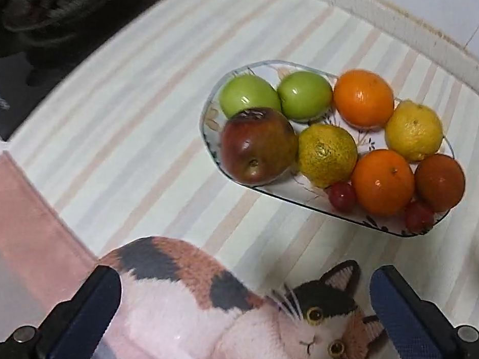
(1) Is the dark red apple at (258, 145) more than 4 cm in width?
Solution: Yes
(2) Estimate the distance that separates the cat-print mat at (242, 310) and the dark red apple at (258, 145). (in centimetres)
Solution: A straight line from the cat-print mat at (242, 310) to the dark red apple at (258, 145) would be 14.4 cm long.
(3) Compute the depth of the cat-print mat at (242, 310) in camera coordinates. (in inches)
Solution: From the viewpoint of this photo, the cat-print mat at (242, 310) is 10.2 in away.
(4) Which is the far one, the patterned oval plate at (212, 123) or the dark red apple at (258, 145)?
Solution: In this photo, of the patterned oval plate at (212, 123) and the dark red apple at (258, 145), the more distant one is the patterned oval plate.
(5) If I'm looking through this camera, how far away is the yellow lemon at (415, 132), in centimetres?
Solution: Relative to the camera, the yellow lemon at (415, 132) sits at a depth of 25.8 cm.
